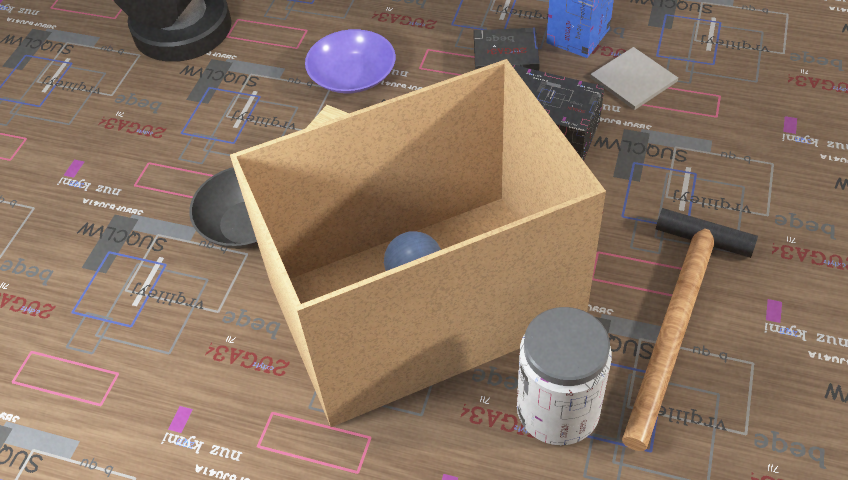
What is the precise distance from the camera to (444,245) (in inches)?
43.57

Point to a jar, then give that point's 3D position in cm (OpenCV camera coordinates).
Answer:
(562, 375), at (12.4, 12.1, 84.6)

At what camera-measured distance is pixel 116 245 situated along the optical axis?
1136 millimetres

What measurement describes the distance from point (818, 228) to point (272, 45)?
2.508ft

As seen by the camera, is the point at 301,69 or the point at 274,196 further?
the point at 301,69

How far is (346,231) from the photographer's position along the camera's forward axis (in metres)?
1.068

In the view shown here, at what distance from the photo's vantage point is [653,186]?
3.768 feet

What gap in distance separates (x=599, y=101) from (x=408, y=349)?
43.4 centimetres

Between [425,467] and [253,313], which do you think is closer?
[425,467]

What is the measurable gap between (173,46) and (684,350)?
2.599ft

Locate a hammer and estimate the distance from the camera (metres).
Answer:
(679, 313), 1.007 metres

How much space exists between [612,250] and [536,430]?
0.259 metres

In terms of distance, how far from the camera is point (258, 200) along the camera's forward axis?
0.971 metres

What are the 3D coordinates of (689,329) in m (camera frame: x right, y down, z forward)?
(0.288, 0.097, 1.024)

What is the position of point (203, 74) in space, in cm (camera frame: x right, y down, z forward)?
(-30.7, -23.0, 131.3)

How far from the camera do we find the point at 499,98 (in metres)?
1.010

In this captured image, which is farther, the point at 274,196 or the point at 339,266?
the point at 339,266

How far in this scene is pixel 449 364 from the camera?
0.981 m

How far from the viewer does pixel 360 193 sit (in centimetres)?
103.0
